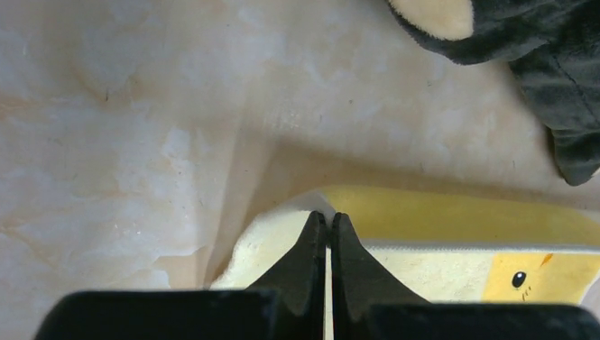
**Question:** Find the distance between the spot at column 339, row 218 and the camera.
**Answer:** The depth is 13.5 centimeters.

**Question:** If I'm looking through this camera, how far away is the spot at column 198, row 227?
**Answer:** The spot at column 198, row 227 sits about 23.6 centimeters away.

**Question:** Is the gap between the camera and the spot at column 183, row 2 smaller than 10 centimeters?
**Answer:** No

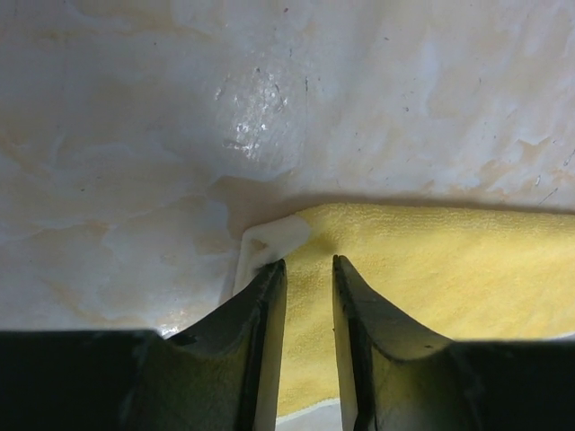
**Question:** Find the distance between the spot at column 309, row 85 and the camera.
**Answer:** The depth is 12.4 centimeters.

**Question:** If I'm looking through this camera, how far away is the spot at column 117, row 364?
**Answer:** The spot at column 117, row 364 sits about 3.3 centimeters away.

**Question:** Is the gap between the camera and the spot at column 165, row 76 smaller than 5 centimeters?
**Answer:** No

